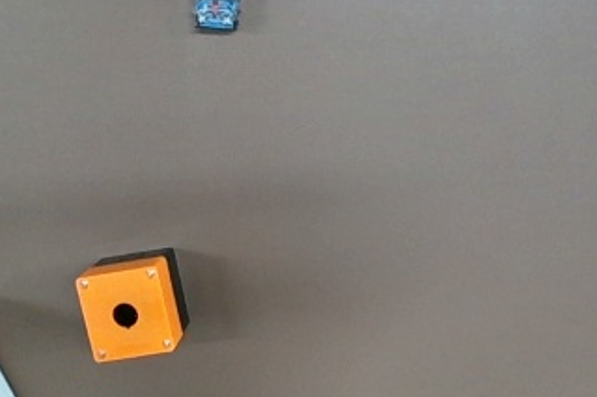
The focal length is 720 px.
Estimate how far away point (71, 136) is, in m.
0.654
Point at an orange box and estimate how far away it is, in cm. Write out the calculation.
Pixel: (131, 293)
Edge pixels: (84, 315), (184, 297)
Apparent size = sqrt((184 - 84)**2 + (315 - 297)**2) = 102 px
True size ~ 8.5 cm
Depth = focal length * true size / apparent size = 720 * 8.5 / 102 = 60.0 cm
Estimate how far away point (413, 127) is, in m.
0.649
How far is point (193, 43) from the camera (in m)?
0.638
